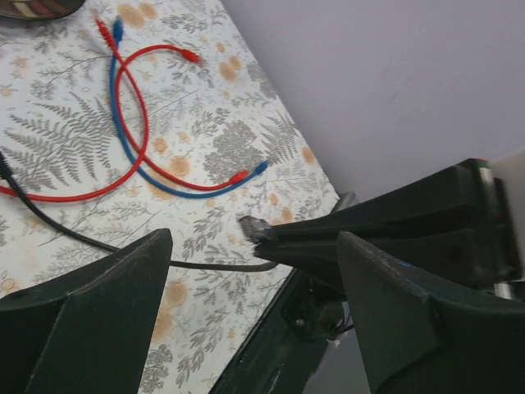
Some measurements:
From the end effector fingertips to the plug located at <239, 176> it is 367 mm.
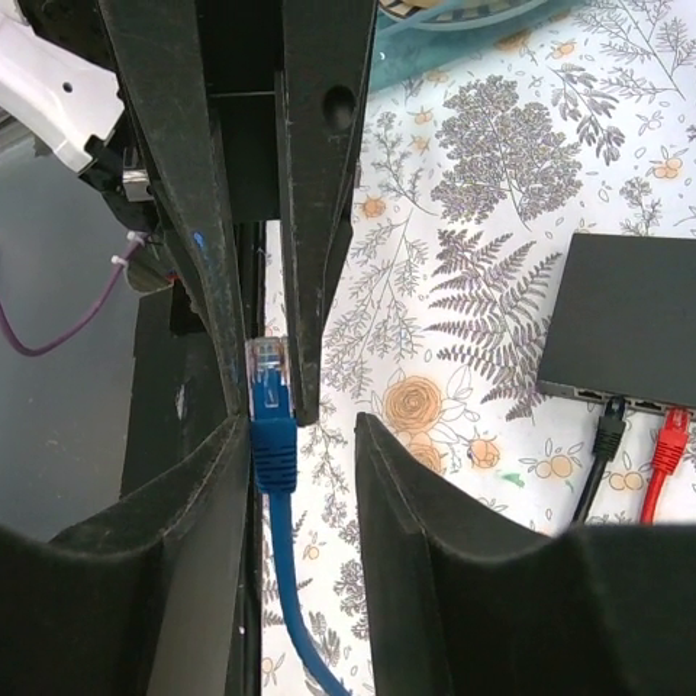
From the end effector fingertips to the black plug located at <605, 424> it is 228 mm.
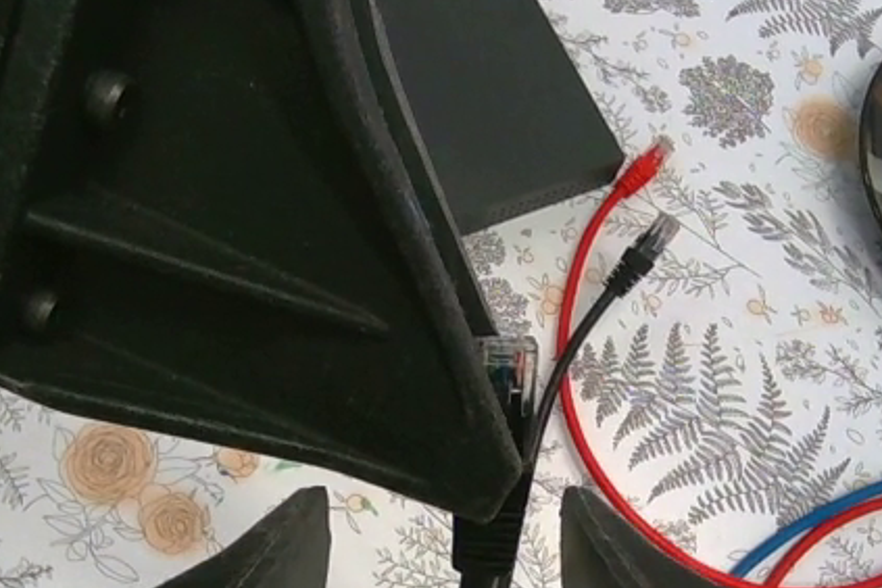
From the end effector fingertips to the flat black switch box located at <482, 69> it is 335 mm.
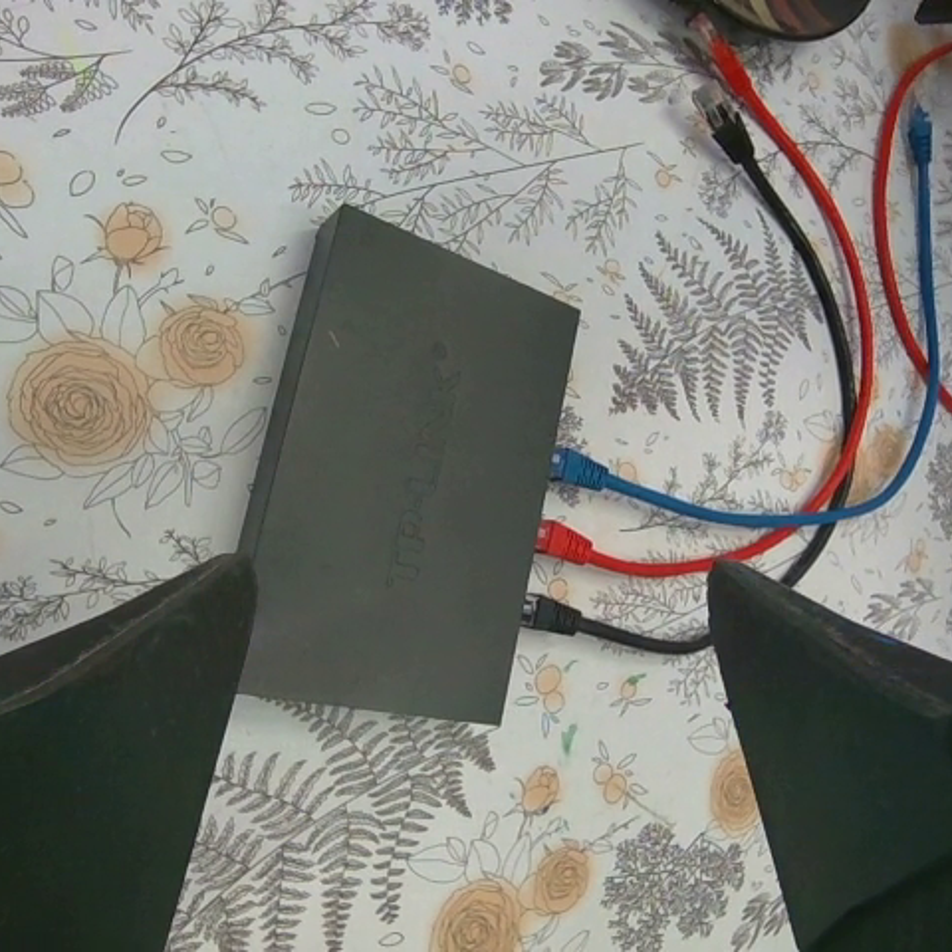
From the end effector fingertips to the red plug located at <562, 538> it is 156 mm.
